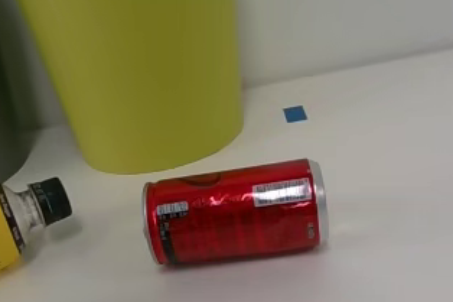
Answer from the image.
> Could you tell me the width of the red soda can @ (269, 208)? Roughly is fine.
2 inches
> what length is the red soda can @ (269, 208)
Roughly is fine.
4 inches
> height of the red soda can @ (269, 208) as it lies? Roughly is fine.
2 inches
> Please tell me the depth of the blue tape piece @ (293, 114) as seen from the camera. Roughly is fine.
21 inches
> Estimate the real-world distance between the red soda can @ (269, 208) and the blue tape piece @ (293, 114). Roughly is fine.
9 inches
